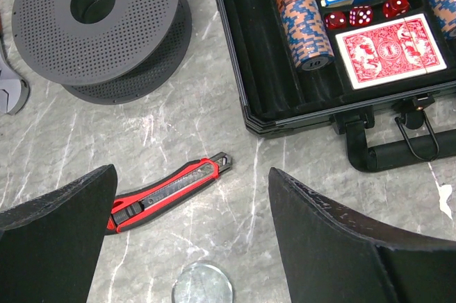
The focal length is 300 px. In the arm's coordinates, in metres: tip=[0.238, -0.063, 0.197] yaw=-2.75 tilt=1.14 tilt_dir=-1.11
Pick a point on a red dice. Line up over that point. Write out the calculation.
Red dice: pixel (395, 7)
Spot straight below the gripper: (222, 196)
Error right in the image ~ 0.188 m
Error up in the image ~ 0.197 m
Image right, in the arm's axes = (cos(yaw), sin(yaw)) = (cos(-2.75), sin(-2.75)) = (-0.924, -0.382)
Image up, in the arm's axes = (-sin(yaw), cos(yaw)) = (0.382, -0.924)
Move = error right * image right + error up * image up = 0.188 * (-0.924, -0.382) + 0.197 * (0.382, -0.924) = (-0.098, -0.254) m
Goal = tip + move = (0.238, -0.063) + (-0.098, -0.254) = (0.140, -0.317) m
Distance to move = sqrt((-0.098)**2 + (-0.254)**2) = 0.272 m
Lined up before the move (within 0.02 m)? 0.272 >= 0.02, so no
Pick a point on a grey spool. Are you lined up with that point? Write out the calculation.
Grey spool: pixel (84, 48)
Spot straight below the gripper: (222, 196)
Error right in the image ~ -0.143 m
Error up in the image ~ 0.152 m
Image right, in the arm's axes = (cos(yaw), sin(yaw)) = (cos(-2.75), sin(-2.75)) = (-0.924, -0.382)
Image up, in the arm's axes = (-sin(yaw), cos(yaw)) = (0.382, -0.924)
Move = error right * image right + error up * image up = -0.143 * (-0.924, -0.382) + 0.152 * (0.382, -0.924) = (0.190, -0.086) m
Goal = tip + move = (0.238, -0.063) + (0.190, -0.086) = (0.428, -0.149) m
Distance to move = sqrt(0.190**2 + (-0.086)**2) = 0.209 m
Lined up (within 0.02 m)? 0.209 >= 0.02, so no
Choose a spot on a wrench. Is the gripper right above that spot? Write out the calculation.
Wrench: pixel (2, 82)
Spot straight below the gripper: (222, 196)
Error right in the image ~ -0.288 m
Error up in the image ~ 0.144 m
Image right, in the arm's axes = (cos(yaw), sin(yaw)) = (cos(-2.75), sin(-2.75)) = (-0.924, -0.382)
Image up, in the arm's axes = (-sin(yaw), cos(yaw)) = (0.382, -0.924)
Move = error right * image right + error up * image up = -0.288 * (-0.924, -0.382) + 0.144 * (0.382, -0.924) = (0.321, -0.023) m
Goal = tip + move = (0.238, -0.063) + (0.321, -0.023) = (0.559, -0.086) m
Distance to move = sqrt(0.321**2 + (-0.023)**2) = 0.322 m
Lined up (within 0.02 m)? 0.322 >= 0.02, so no
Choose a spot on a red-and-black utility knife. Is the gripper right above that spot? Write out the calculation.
Red-and-black utility knife: pixel (140, 205)
Spot straight below the gripper: (222, 196)
Error right in the image ~ -0.088 m
Error up in the image ~ -0.010 m
Image right, in the arm's axes = (cos(yaw), sin(yaw)) = (cos(-2.75), sin(-2.75)) = (-0.924, -0.382)
Image up, in the arm's axes = (-sin(yaw), cos(yaw)) = (0.382, -0.924)
Move = error right * image right + error up * image up = -0.088 * (-0.924, -0.382) + (-0.010) * (0.382, -0.924) = (0.077, 0.043) m
Goal = tip + move = (0.238, -0.063) + (0.077, 0.043) = (0.315, -0.020) m
Distance to move = sqrt(0.077**2 + 0.043**2) = 0.088 m
Lined up (within 0.02 m)? 0.088 >= 0.02, so no
